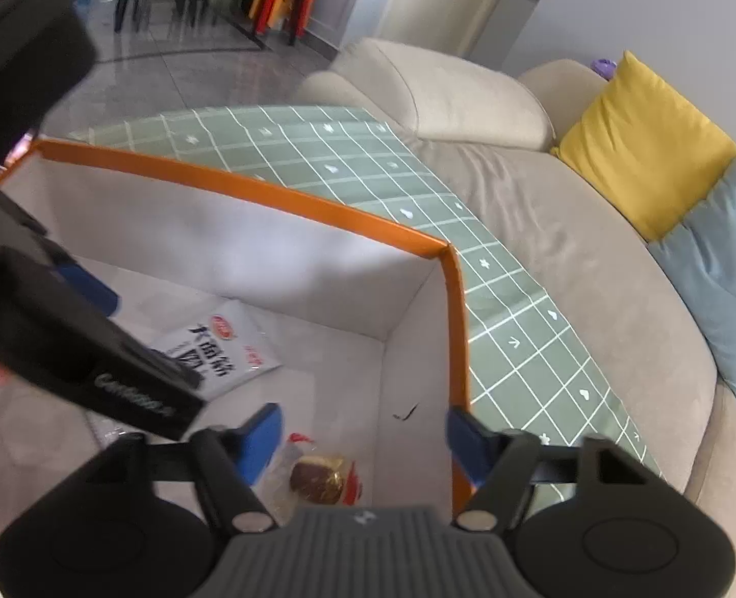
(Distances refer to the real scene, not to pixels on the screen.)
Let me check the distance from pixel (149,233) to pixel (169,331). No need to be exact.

7 centimetres

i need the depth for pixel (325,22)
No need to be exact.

183 centimetres

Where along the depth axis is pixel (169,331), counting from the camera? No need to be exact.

24 centimetres

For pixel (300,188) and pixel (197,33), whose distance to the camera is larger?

pixel (197,33)

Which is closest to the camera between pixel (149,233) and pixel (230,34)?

pixel (149,233)

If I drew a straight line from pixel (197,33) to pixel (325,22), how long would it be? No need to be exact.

81 centimetres

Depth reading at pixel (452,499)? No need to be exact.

14 centimetres

